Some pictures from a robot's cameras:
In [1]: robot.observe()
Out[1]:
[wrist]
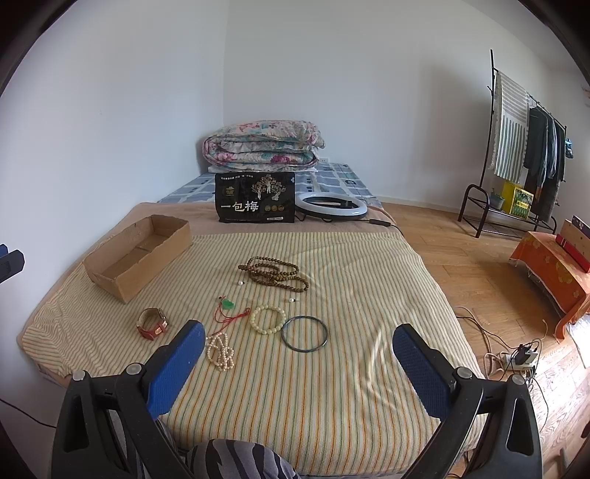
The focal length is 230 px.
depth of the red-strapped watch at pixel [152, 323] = 32.1 cm
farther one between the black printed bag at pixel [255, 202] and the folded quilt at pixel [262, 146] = The folded quilt
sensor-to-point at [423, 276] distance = 45.7 cm
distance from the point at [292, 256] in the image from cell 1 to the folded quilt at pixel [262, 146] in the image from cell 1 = 101.4 cm
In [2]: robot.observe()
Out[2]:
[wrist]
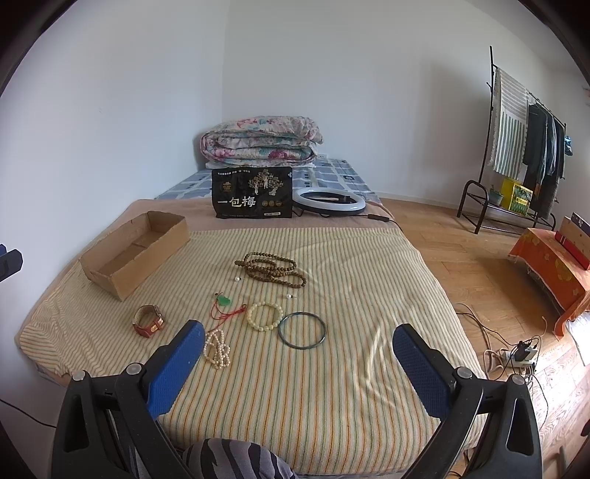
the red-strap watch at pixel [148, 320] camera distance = 31.6 cm
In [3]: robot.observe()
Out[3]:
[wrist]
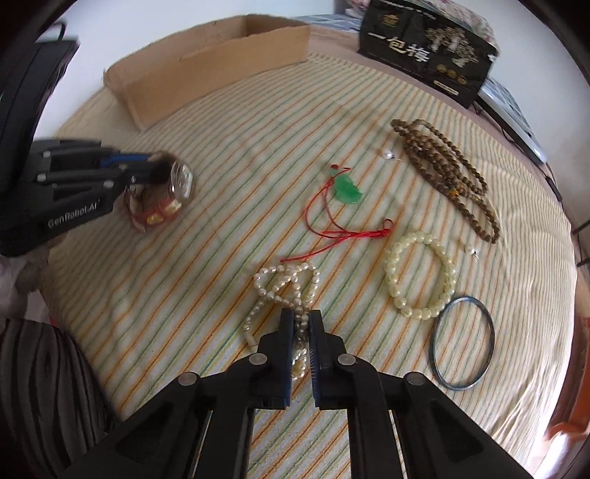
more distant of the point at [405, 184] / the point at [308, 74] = The point at [308, 74]
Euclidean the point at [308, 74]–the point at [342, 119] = 11.1 cm
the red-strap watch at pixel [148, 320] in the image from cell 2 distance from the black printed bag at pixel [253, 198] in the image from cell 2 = 43.0 cm
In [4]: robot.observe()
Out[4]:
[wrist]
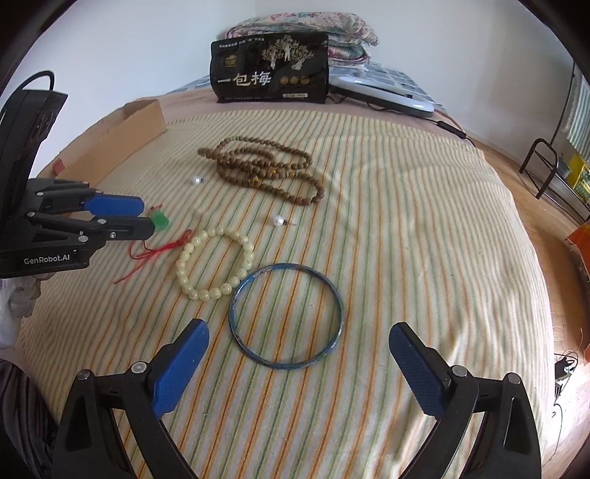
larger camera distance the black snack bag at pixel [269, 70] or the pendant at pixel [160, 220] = The black snack bag
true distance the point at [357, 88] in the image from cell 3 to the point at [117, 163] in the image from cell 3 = 26.3 cm
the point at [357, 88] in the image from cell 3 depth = 21.5 cm
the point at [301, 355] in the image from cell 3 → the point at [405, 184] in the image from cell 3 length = 15.0 cm
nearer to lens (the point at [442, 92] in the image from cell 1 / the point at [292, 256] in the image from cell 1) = The point at [292, 256] in the image from cell 1
